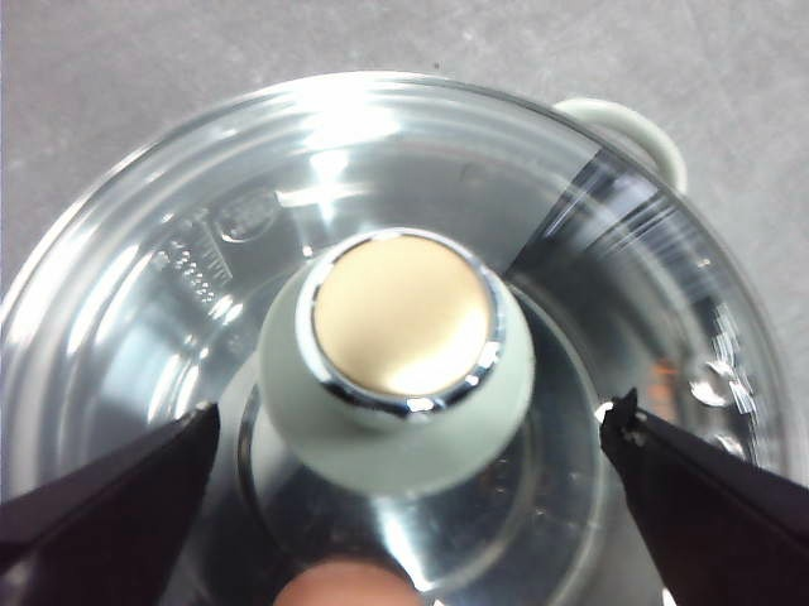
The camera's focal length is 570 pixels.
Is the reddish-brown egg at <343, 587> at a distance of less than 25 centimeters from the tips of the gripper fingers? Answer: yes
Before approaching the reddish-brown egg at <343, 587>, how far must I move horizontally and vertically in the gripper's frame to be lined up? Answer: 2.5 centimeters to the left; 9.2 centimeters down
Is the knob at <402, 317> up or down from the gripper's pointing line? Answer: up
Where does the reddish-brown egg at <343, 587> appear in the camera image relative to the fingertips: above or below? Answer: below
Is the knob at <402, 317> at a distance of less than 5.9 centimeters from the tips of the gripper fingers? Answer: yes
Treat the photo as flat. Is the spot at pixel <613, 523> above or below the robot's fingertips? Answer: below
